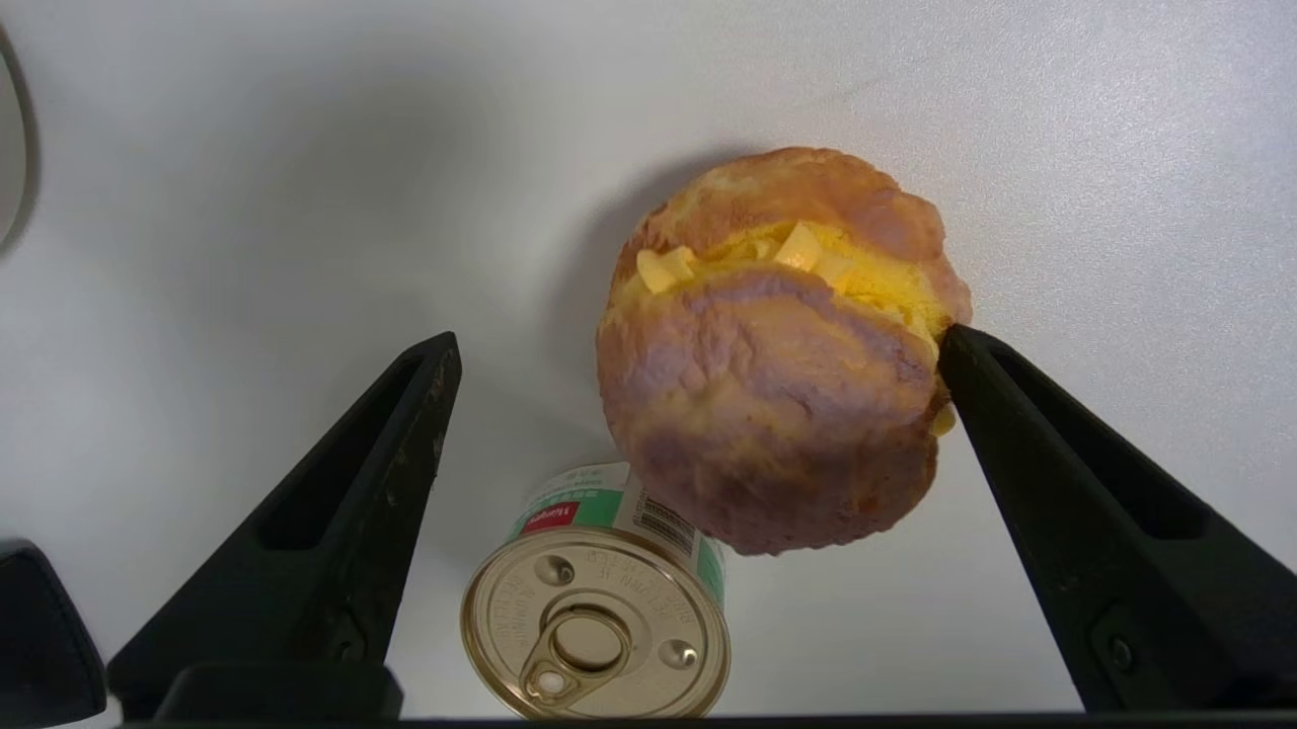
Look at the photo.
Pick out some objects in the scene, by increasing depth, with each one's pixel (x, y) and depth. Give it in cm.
black plastic object: [317, 571], 7.0 cm
black plastic object: [1149, 598], 7.0 cm
bread bun: [769, 333], 10.5 cm
tin can: [600, 600], 15.6 cm

